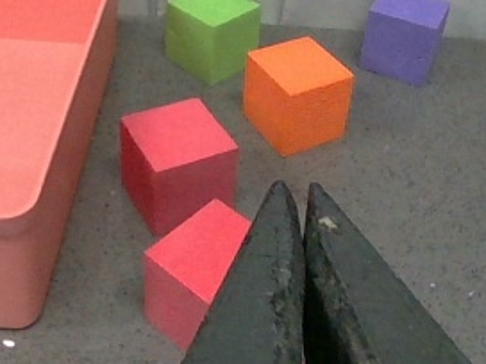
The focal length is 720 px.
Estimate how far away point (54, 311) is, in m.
0.417
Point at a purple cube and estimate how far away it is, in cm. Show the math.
Position in the image: (406, 18)
Endpoints: (367, 25), (438, 44)
Span in the image = √((438 − 367)² + (44 − 25)²) = 73 px
True span ≈ 6.4 cm
Distance from the camera = focal length × true span ÷ span in the image = 720 × 6.4 ÷ 73 = 63.1 cm
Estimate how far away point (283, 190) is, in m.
0.095
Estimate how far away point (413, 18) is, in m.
0.622
